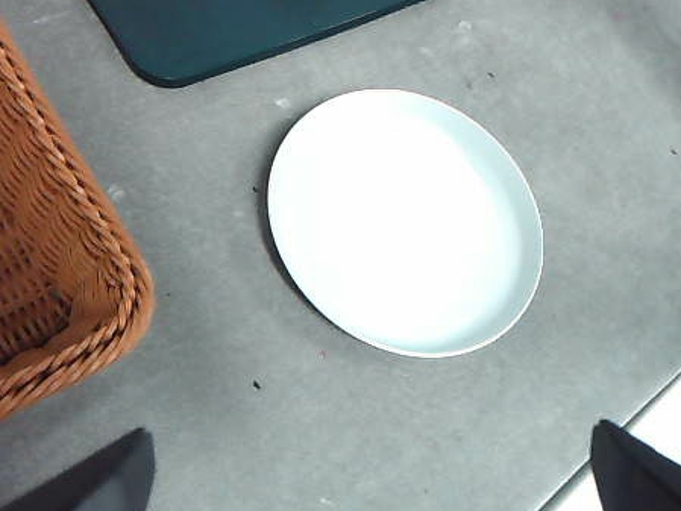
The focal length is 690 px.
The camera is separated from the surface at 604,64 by 57.5 cm.
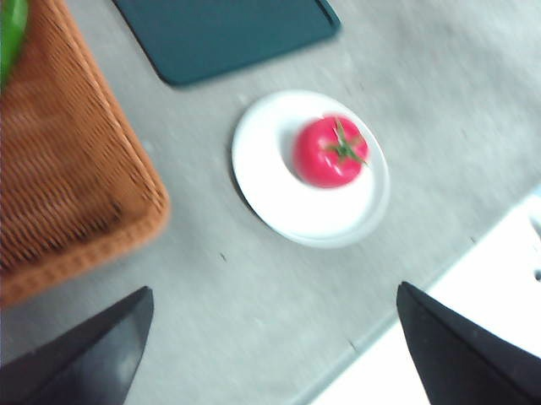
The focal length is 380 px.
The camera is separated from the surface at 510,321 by 46.4 cm.
